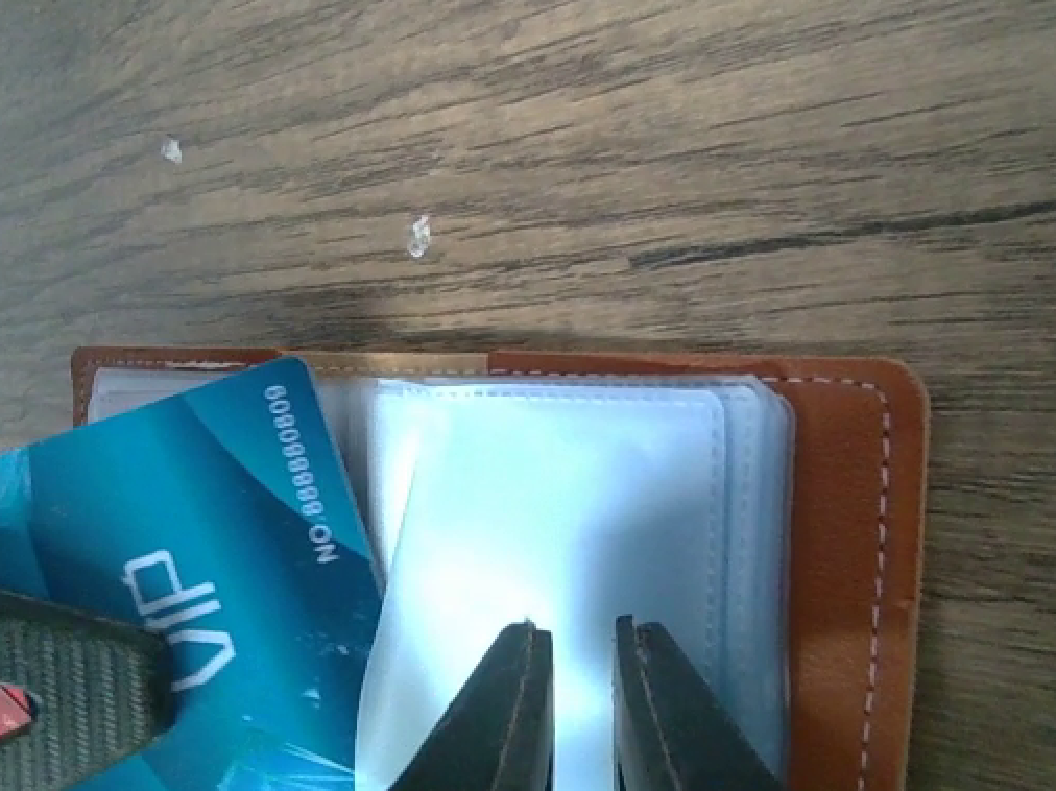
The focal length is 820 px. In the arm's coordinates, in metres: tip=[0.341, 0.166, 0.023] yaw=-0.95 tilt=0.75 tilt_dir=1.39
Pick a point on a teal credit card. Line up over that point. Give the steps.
Teal credit card: at (190, 516)
Where the gripper would land: (608, 662)
Gap right in the image ~ -0.059 m
Gap up in the image ~ 0.015 m
Image right, in the arm's axes = (cos(yaw), sin(yaw)) = (cos(-0.95), sin(-0.95)) = (0.582, -0.813)
Image up, in the arm's axes = (-sin(yaw), cos(yaw)) = (0.813, 0.582)
Move = gap right * image right + gap up * image up = -0.059 * (0.582, -0.813) + 0.015 * (0.813, 0.582) = (-0.022, 0.057) m
Goal = tip + move = (0.341, 0.166) + (-0.022, 0.057) = (0.319, 0.223) m
Distance to move = sqrt((-0.022)**2 + 0.057**2) = 0.061 m
Lined up to begin with (within 0.02 m)? 0.061 >= 0.02, so no
